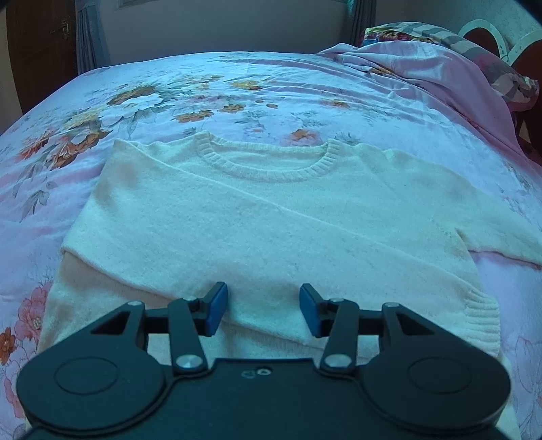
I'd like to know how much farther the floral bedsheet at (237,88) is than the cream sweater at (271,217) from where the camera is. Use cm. Seen from the camera, the floral bedsheet at (237,88) lies further off than the cream sweater at (271,217) by about 25.6 cm.
